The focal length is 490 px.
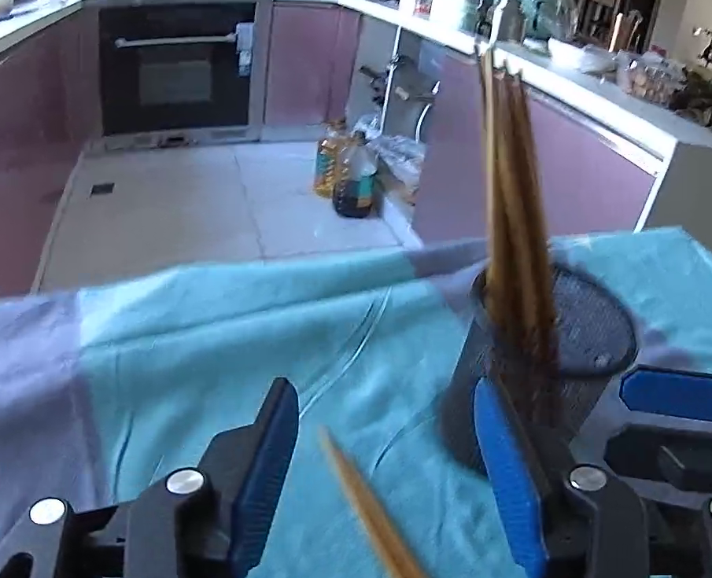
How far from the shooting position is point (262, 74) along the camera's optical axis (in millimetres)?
2204

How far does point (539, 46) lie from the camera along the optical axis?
1.292 metres

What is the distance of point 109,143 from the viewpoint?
214.4cm

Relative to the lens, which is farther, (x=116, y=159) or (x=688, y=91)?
(x=116, y=159)

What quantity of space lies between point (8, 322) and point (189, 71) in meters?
2.161

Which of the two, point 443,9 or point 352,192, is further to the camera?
point 352,192

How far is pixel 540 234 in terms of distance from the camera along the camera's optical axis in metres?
0.216

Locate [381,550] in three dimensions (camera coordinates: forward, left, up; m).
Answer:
(0.207, -0.010, -0.125)

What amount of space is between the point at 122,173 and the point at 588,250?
6.905 feet

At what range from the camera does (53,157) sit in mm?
1580

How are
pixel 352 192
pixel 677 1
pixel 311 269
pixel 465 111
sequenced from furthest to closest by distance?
1. pixel 677 1
2. pixel 352 192
3. pixel 465 111
4. pixel 311 269

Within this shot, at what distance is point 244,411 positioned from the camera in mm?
264

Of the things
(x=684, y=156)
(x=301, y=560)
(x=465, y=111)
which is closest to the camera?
(x=301, y=560)

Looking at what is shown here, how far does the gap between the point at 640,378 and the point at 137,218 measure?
1877 mm

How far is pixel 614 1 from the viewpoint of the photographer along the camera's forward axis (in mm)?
3082

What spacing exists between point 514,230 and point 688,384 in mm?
106

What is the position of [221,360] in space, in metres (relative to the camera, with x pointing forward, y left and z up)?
(0.286, 0.082, -0.044)

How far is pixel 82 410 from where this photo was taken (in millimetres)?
238

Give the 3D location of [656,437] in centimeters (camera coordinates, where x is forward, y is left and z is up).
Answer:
(12.5, -9.3, -4.8)

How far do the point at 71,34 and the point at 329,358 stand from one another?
223.0 cm

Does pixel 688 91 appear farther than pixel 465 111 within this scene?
No

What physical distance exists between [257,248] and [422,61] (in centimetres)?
88.1

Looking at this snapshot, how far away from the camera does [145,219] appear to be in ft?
5.709
